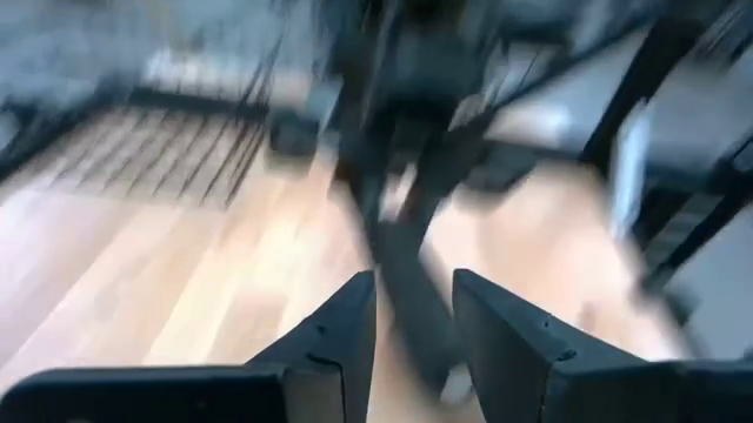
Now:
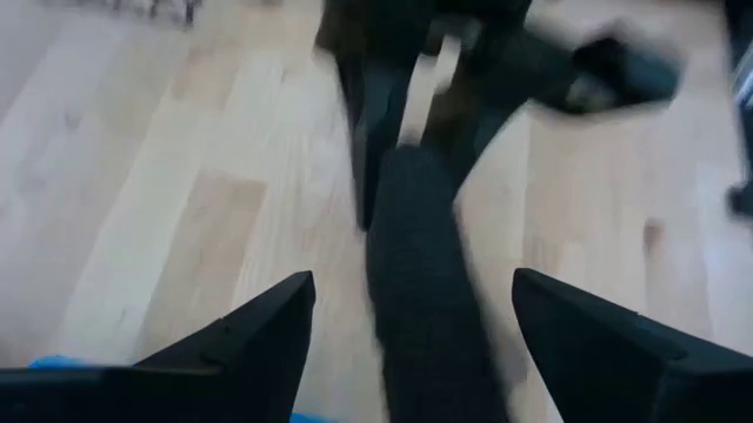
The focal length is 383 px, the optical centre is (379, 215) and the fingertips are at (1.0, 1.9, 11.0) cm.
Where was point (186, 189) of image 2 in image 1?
[222, 312]
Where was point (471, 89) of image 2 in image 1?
[420, 188]
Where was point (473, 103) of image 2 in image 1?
[422, 194]
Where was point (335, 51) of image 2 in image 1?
[347, 178]
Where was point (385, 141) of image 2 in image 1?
[375, 220]
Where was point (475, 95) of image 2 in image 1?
[423, 189]
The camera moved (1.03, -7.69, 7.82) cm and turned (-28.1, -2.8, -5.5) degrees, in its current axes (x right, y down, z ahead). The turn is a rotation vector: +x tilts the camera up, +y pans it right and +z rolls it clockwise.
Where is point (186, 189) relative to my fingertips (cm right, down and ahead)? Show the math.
Same point in image 1: (222, 312)
Lens distortion: small
With the camera's turn undone = (222, 312) rotated by (28.1, 2.8, 5.5) degrees = (243, 106)
Disparity in y = 106 - 189 = -83 px
Pixels from centre = 106 - 215 = -109 px
Depth = (focal length * move down - pixels from centre * move ahead) / disparity = (383 * (-7.69) - (-109) * 7.82) / (-83) = (-2945.27 - (-852.38)) / (-83) = -2092.89 / (-83) = 25.2 cm
Right of the camera ≈ -12.8 cm
Down from the camera ≈ -1.7 cm
From the fingertips = (right, down, depth) - fingertips = (-12.8, -1.7, 25.2) - (1.0, 1.9, 11.0) = (-13.8, -3.6, 14.2) cm
Is that point where the fingertips would close? no
